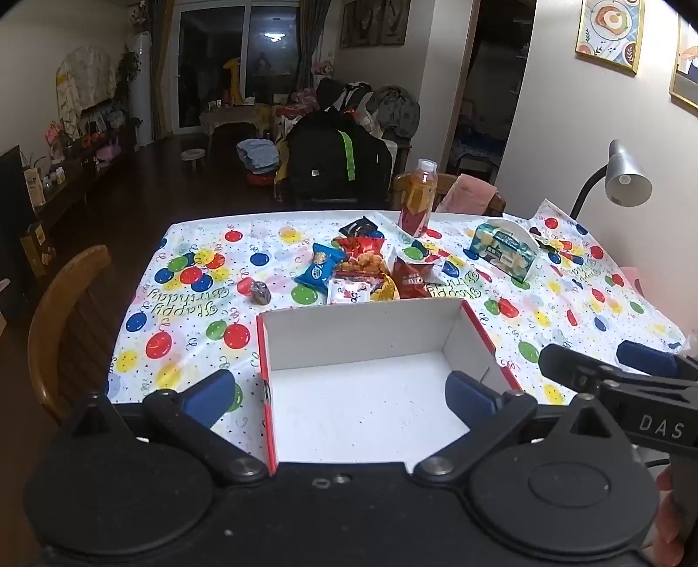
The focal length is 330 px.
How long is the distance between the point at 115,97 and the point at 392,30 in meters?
3.404

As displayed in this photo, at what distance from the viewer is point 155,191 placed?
2444 millimetres

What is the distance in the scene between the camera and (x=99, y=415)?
0.070 meters

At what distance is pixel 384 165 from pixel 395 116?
40.4 centimetres

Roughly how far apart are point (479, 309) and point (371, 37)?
3.282 meters

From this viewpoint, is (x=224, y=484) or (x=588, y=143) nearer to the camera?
(x=224, y=484)

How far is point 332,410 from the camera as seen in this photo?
40.0 centimetres

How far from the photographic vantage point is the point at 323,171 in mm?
2001

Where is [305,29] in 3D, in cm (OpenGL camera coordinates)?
(-53.7, 386.0, -350.8)

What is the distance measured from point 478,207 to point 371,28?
2.768m

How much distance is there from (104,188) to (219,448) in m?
3.584

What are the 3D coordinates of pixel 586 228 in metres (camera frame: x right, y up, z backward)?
(0.884, 0.246, -0.915)

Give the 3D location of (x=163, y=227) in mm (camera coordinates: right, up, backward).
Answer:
(-1254, 481, -1996)

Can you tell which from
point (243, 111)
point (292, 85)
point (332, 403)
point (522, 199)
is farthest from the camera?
point (292, 85)

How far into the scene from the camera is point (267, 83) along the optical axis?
399.1 centimetres

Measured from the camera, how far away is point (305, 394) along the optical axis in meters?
0.414

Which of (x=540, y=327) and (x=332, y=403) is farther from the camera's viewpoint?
(x=540, y=327)

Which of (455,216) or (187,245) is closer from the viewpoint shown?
(187,245)

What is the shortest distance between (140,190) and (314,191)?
1755 millimetres

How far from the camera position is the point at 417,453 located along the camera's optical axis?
36.1 centimetres

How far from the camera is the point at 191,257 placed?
2.003 ft

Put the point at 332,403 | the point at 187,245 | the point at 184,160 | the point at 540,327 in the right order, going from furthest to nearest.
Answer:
the point at 184,160 > the point at 187,245 > the point at 540,327 > the point at 332,403

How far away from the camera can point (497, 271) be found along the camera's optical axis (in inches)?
27.49
